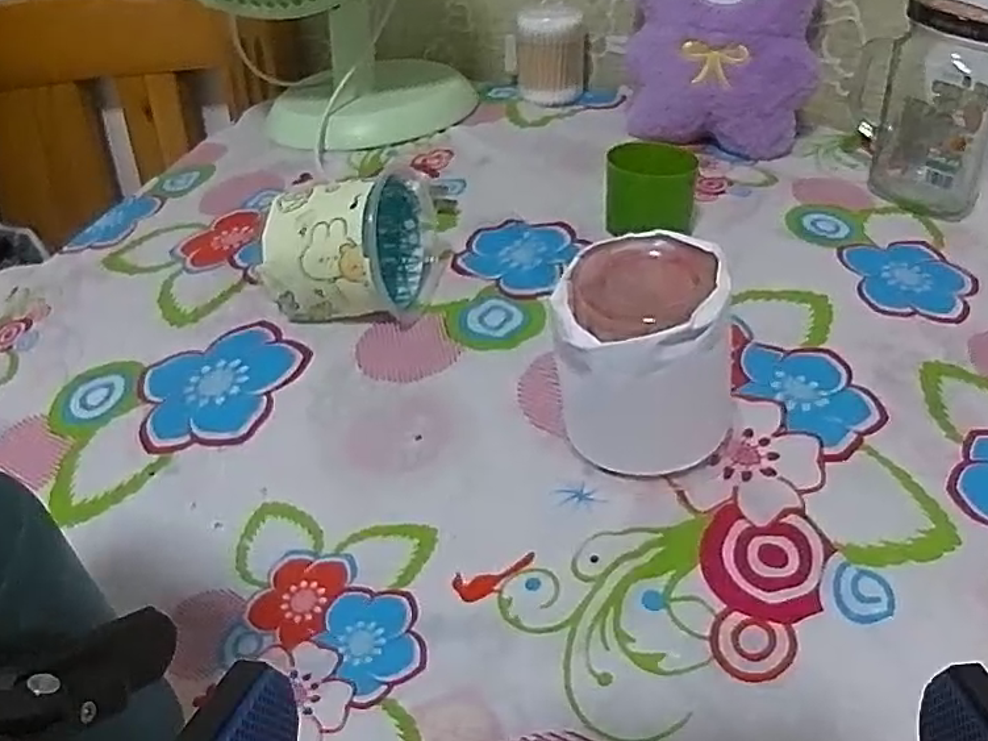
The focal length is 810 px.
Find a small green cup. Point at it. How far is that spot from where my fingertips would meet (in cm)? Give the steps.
Where the fingertips would meet: pixel (614, 670), depth: about 12.9 cm
Small green cup: pixel (653, 178), depth: about 41.5 cm
Forward = object depth - fingertip depth = 41.5 - 12.9 = 28.6 cm
Right of the fingertips: about 2.3 cm
Down from the fingertips: about -17.9 cm
Straight-line distance = sqrt(forward^2 + right^2 + down^2) = sqrt(28.6^2 + 2.3^2 + (-17.9)^2) = 33.8 cm
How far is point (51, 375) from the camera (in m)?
0.350
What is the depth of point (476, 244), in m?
0.442
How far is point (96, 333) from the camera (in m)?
0.376
